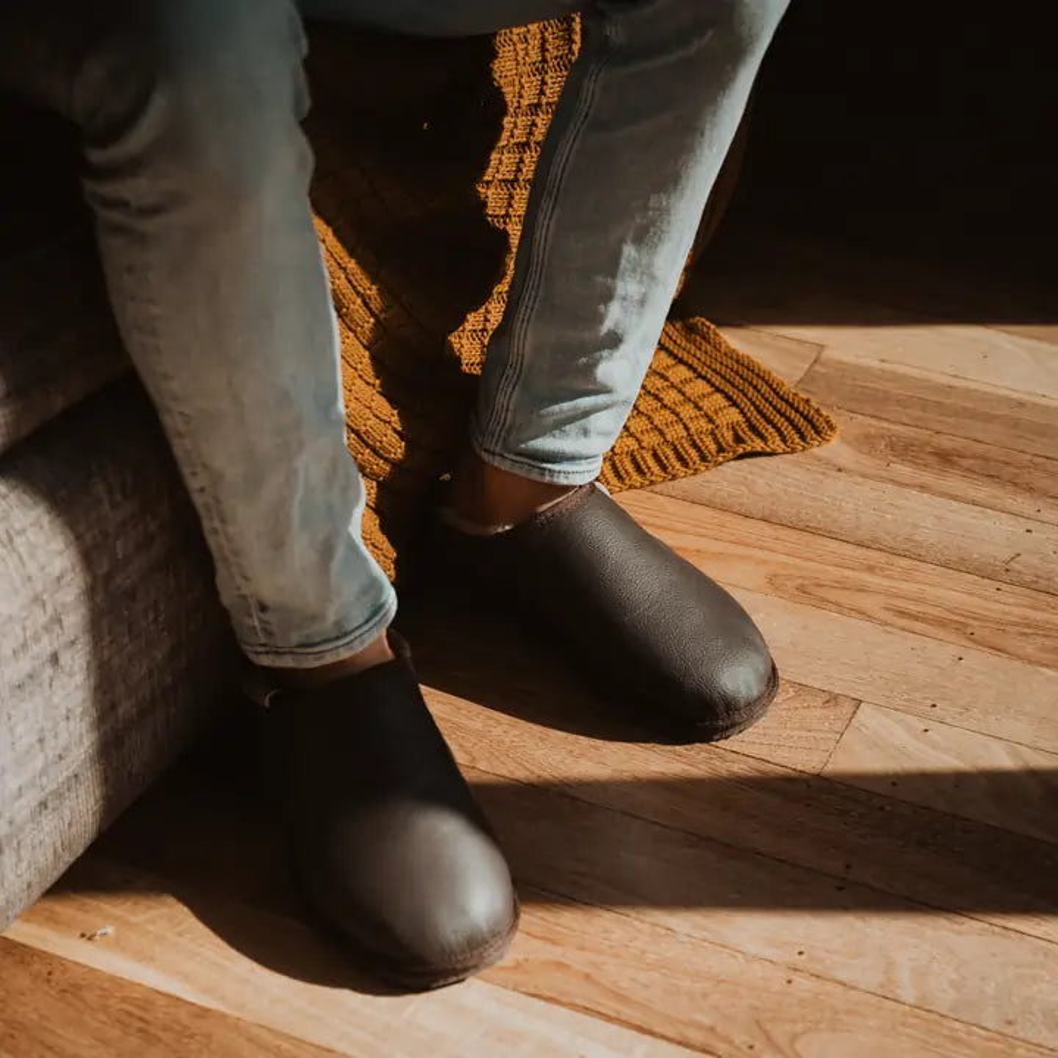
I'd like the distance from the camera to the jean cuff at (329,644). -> 2.0 m
